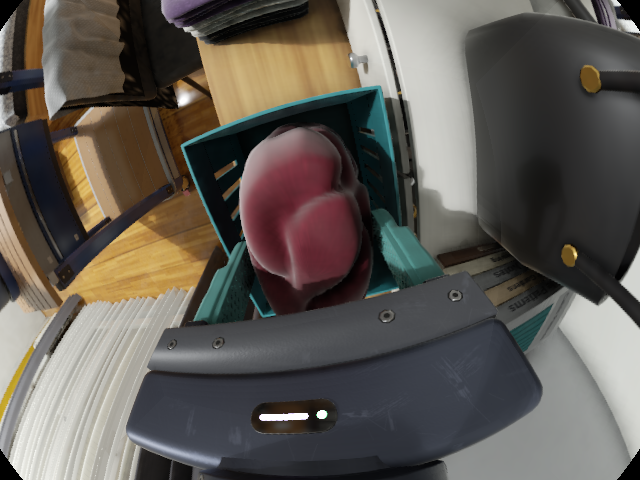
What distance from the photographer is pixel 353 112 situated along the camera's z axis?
213 mm

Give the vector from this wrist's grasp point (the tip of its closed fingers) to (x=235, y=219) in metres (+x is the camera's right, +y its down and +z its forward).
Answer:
(-0.072, -0.018, 0.048)

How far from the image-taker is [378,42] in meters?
0.128

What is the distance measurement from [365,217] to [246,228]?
73 mm

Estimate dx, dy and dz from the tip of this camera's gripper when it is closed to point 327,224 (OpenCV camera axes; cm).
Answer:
(0.9, -0.6, -4.9)

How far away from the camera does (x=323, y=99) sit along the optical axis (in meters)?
0.127

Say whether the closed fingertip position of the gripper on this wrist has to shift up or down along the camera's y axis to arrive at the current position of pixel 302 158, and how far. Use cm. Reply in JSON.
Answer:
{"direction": "up", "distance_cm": 3.6}

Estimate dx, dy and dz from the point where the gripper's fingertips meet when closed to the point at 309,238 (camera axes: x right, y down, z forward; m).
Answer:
(0.001, 0.000, -0.047)

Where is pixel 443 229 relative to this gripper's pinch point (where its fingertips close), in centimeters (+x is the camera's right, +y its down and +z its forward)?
(12.6, -0.9, 5.0)

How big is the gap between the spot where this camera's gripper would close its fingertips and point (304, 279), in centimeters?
4.5

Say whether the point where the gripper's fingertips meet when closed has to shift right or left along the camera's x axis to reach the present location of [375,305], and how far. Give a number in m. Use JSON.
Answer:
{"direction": "right", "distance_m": 0.021}

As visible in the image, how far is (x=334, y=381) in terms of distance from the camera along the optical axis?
0.144 feet

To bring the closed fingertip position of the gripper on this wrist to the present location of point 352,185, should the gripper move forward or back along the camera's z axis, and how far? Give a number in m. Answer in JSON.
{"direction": "back", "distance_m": 0.024}

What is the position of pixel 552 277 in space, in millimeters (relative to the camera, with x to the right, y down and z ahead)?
(169, 27, 104)

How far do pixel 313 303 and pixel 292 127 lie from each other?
0.398 feet

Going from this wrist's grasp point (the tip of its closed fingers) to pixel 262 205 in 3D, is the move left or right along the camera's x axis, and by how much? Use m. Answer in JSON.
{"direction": "left", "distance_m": 0.022}

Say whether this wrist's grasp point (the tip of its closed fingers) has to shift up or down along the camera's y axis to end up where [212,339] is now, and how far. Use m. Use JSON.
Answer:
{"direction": "down", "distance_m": 0.033}

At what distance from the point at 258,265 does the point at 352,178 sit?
7.4 centimetres

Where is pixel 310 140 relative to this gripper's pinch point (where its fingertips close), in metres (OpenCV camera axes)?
(0.001, -0.049, -0.043)

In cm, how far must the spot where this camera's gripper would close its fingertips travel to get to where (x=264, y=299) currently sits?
10.8
